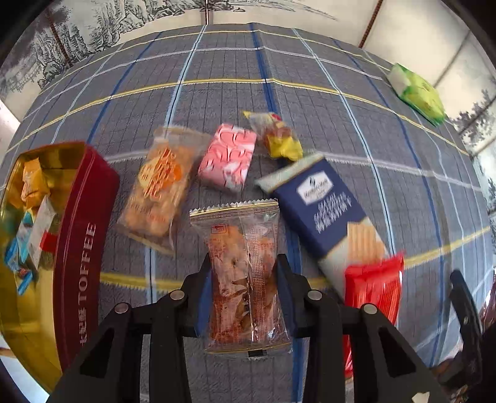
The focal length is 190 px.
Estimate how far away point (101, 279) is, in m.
0.114
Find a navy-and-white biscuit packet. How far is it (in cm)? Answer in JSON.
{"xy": [322, 210], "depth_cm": 12.7}
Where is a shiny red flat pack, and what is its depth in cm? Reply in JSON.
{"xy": [372, 291], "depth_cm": 9.9}
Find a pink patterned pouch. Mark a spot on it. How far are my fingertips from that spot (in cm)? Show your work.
Where the fingertips would meet: at (246, 260), depth: about 13.1 cm
Pink patterned pouch: at (227, 157), depth: about 12.5 cm
Forward = object depth - fingertip depth = 12.5 - 13.1 = -0.6 cm
Right of the fingertips: about -1.3 cm
Down from the fingertips: about -7.1 cm
Total distance = sqrt(forward^2 + right^2 + down^2) = sqrt((-0.6)^2 + (-1.3)^2 + (-7.1)^2) = 7.2 cm
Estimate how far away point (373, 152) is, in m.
0.171
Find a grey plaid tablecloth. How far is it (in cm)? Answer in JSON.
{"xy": [279, 93], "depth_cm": 18.6}
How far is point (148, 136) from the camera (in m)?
0.157
